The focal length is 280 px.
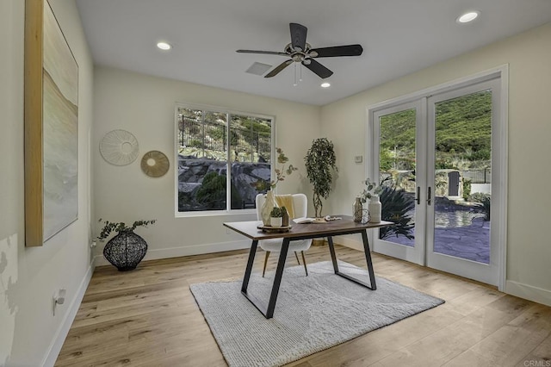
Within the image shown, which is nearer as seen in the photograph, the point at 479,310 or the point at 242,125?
the point at 479,310

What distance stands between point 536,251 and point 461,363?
1.66 meters

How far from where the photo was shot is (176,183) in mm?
4059

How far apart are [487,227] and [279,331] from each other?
8.45 ft

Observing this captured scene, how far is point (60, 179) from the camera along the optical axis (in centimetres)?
166

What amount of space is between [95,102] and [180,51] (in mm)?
1355

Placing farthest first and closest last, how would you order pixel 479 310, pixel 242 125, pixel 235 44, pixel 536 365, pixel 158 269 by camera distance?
1. pixel 242 125
2. pixel 158 269
3. pixel 235 44
4. pixel 479 310
5. pixel 536 365

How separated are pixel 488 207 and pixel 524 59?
150cm

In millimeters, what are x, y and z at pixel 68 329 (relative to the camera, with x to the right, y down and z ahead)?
(-1492, 1052, 1995)

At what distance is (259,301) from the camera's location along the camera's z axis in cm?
247

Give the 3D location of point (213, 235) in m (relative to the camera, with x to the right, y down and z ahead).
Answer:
(-0.97, 0.81, 4.29)

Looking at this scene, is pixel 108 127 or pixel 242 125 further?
pixel 242 125

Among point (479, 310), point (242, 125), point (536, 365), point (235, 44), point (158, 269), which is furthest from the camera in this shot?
point (242, 125)

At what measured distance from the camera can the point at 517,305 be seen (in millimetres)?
2484

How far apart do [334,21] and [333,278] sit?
2610 mm

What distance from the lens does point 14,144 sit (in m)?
1.12

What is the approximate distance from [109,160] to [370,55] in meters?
3.47

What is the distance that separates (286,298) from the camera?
256 cm

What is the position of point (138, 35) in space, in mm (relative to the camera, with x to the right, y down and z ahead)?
(-1385, -1490, 2793)

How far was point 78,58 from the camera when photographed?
8.00 feet

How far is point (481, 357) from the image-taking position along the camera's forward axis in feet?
5.70

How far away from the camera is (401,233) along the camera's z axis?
12.9 feet
